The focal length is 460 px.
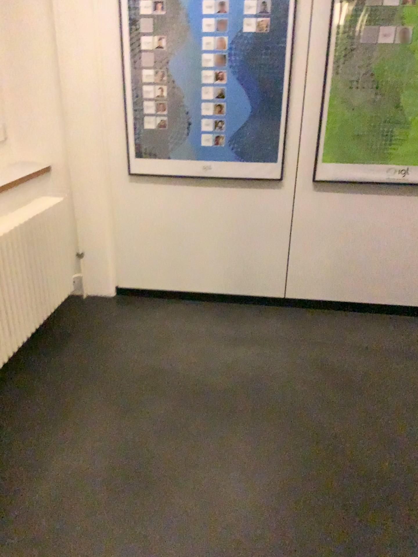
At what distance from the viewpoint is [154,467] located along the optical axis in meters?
1.78

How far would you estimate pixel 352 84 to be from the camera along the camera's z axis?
2.46m

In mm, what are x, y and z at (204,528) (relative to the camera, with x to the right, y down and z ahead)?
(-12, 857, 1547)

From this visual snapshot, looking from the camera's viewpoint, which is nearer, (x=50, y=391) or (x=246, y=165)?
(x=50, y=391)

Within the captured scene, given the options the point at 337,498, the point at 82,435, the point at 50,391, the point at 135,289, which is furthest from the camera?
the point at 135,289

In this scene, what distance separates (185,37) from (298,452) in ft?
6.95

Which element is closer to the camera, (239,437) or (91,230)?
(239,437)

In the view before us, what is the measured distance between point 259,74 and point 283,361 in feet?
5.06

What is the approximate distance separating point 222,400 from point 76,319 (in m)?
1.14

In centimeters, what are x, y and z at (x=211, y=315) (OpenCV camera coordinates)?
(2, 27, 290)

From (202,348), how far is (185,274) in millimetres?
653

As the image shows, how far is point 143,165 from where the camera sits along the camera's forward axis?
109 inches

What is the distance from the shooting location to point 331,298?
3.00 metres

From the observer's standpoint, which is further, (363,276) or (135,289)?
(135,289)

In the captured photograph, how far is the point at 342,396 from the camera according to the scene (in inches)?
86.2

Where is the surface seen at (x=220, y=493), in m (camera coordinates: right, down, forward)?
(0.04, 0.80, 1.67)

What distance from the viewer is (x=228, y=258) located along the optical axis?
2.97 m

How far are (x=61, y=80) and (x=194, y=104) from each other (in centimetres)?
77

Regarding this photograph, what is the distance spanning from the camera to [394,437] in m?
1.95

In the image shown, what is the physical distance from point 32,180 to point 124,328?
3.28 feet

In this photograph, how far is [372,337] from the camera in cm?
270

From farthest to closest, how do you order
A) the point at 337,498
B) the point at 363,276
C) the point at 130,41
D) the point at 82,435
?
the point at 363,276
the point at 130,41
the point at 82,435
the point at 337,498

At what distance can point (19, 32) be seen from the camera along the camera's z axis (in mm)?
2533
